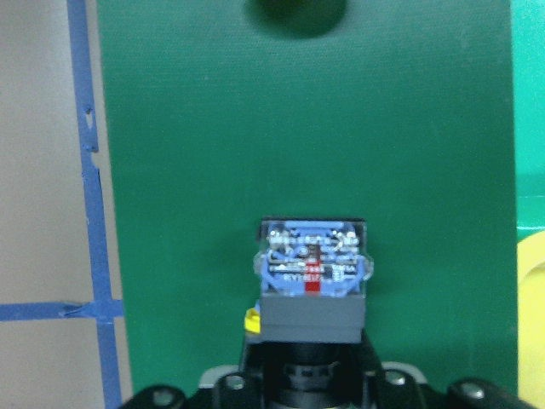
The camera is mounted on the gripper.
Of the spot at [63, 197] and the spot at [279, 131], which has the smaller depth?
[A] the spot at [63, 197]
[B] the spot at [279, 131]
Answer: B
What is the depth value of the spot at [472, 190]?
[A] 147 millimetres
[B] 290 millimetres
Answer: A
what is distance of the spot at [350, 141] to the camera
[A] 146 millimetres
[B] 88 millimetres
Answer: A
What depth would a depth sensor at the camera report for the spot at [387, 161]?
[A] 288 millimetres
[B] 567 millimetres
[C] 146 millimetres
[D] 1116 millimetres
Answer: C
